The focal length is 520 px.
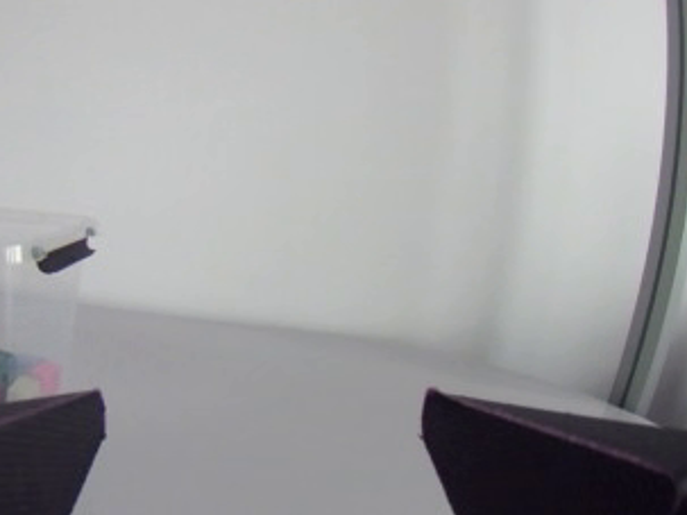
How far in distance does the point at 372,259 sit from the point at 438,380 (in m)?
0.230

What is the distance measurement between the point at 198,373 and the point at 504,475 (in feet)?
1.782

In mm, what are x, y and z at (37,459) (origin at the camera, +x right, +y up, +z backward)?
(-51, -34, -71)

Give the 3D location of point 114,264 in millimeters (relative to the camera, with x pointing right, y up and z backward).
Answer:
(-362, -10, -764)

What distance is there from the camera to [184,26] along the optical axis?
2.337ft

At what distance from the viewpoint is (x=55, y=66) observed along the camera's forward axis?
69.1 cm

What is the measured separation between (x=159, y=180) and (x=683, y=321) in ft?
3.521

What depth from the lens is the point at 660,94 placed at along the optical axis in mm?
840

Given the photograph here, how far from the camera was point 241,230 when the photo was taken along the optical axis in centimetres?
78.3

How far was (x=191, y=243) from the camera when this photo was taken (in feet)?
2.546

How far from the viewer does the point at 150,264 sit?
77.2 centimetres

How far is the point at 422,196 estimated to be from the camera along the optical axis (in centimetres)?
81.2

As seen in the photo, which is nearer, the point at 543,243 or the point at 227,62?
the point at 227,62

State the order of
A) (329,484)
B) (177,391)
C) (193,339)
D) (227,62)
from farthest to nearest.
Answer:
(227,62), (193,339), (177,391), (329,484)

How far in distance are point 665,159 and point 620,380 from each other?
1.069ft

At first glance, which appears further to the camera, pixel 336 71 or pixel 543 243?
pixel 543 243

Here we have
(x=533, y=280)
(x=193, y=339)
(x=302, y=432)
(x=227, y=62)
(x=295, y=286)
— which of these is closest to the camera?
(x=302, y=432)

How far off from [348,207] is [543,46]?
0.447 m

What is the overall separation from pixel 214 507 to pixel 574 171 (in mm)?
785

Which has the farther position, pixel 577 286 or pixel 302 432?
pixel 577 286

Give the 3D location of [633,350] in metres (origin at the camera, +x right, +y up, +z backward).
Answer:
(0.435, -0.132, -0.671)

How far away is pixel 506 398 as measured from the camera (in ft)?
2.122

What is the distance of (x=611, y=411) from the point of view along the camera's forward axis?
0.637 metres
